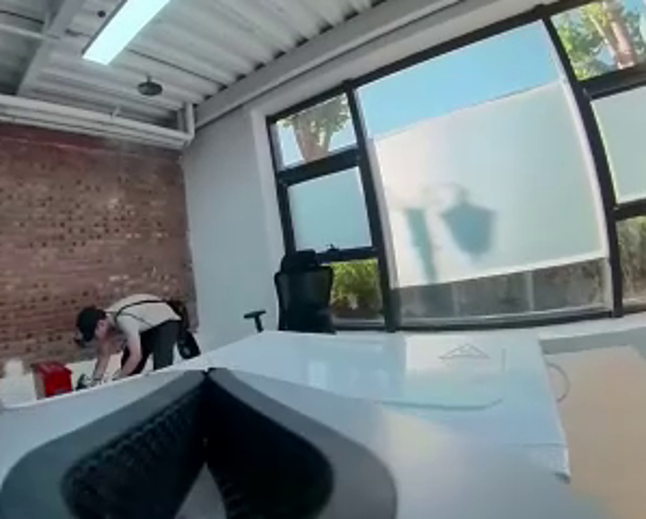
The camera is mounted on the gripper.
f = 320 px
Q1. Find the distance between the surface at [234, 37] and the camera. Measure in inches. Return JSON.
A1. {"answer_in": 85.7}

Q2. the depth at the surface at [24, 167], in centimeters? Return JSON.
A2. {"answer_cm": 191.7}

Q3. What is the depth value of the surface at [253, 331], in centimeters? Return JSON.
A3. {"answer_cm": 318.5}

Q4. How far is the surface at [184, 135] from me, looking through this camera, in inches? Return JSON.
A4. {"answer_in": 119.7}

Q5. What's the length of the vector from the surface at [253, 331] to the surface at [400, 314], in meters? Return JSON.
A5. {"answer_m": 1.381}

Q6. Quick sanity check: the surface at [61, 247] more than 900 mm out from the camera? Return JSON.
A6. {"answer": true}

